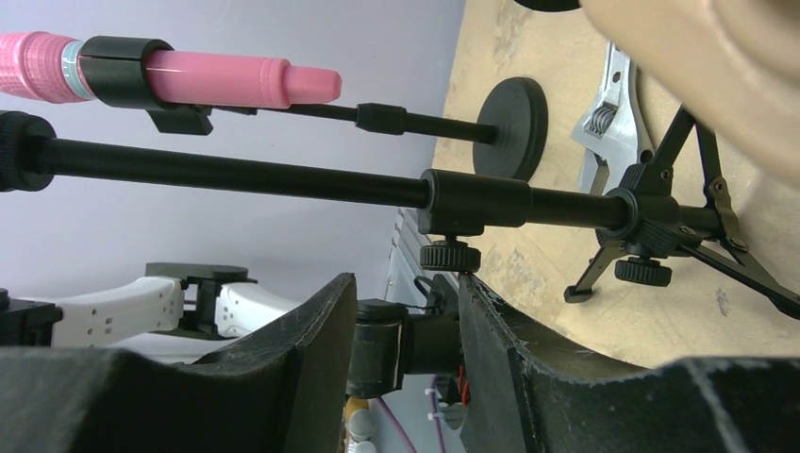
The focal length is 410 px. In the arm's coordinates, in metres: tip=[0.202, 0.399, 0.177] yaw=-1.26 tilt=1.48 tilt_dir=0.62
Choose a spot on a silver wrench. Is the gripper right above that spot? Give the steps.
Silver wrench: at (609, 131)
Spot straight below the gripper: (733, 330)
Offset right in the picture ≈ -0.018 m
Offset up in the picture ≈ 0.125 m
Picture right, in the arm's axes = (cos(yaw), sin(yaw)) = (cos(-1.26), sin(-1.26)) = (0.306, -0.952)
Picture up, in the arm's axes = (-sin(yaw), cos(yaw)) = (0.952, 0.306)
Move = offset right × picture right + offset up × picture up = -0.018 × (0.306, -0.952) + 0.125 × (0.952, 0.306) = (0.113, 0.055) m
New position = tip + move = (0.202, 0.399) + (0.113, 0.055) = (0.315, 0.454) m
Distance to move = √(0.113² + 0.055²) = 0.126 m
Lined up (within 0.02 m)? 0.126 ≥ 0.02, so no
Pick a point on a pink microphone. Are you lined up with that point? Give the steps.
Pink microphone: at (198, 79)
Spot straight below the gripper: (733, 330)
Offset right in the picture ≈ -0.085 m
Offset up in the picture ≈ 0.161 m
Picture right, in the arm's axes = (cos(yaw), sin(yaw)) = (cos(-1.26), sin(-1.26)) = (0.306, -0.952)
Picture up, in the arm's axes = (-sin(yaw), cos(yaw)) = (0.952, 0.306)
Move = offset right × picture right + offset up × picture up = -0.085 × (0.306, -0.952) + 0.161 × (0.952, 0.306) = (0.127, 0.130) m
New position = tip + move = (0.202, 0.399) + (0.127, 0.130) = (0.329, 0.529) m
Distance to move = √(0.127² + 0.130²) = 0.182 m
Lined up (within 0.02 m)? 0.182 ≥ 0.02, so no
